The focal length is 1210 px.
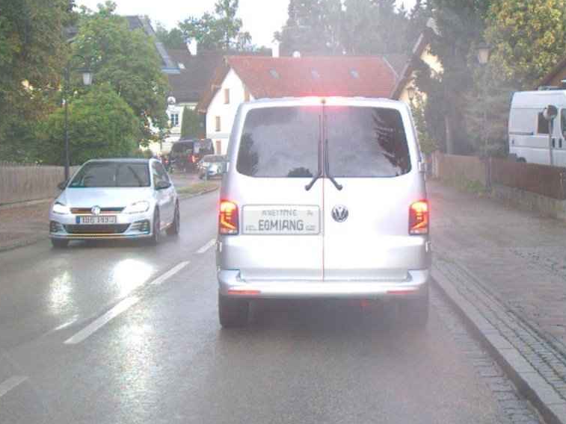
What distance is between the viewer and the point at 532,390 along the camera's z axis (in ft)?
25.2

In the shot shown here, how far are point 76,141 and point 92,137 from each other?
0.76 m

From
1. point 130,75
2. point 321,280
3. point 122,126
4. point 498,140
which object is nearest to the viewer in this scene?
point 321,280

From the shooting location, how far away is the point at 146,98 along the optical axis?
6263 centimetres

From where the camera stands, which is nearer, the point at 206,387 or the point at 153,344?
the point at 206,387

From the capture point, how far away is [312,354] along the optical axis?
384 inches

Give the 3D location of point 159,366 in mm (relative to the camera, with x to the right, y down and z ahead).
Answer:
(-936, 1116, 9284)

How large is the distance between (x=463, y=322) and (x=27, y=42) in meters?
23.8

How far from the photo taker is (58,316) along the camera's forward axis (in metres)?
11.5

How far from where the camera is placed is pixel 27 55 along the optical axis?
104ft

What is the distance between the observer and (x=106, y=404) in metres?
7.58

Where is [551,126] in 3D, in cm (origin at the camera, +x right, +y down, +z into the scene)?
(670, -203, 2997)

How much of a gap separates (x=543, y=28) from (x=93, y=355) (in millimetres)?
30752

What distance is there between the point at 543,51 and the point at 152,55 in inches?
1241

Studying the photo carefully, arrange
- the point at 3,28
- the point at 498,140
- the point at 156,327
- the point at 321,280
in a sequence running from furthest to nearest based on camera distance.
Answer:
the point at 498,140
the point at 3,28
the point at 156,327
the point at 321,280

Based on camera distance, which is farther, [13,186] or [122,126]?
[122,126]

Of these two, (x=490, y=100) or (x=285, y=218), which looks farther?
(x=490, y=100)

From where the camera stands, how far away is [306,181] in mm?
9860

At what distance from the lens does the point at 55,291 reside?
13.7 metres

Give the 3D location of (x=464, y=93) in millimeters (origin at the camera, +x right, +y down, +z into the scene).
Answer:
(6199, -3858, 40956)

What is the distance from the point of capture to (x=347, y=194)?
388 inches

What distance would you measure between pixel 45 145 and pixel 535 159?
33817 mm

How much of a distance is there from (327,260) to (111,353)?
6.13 ft
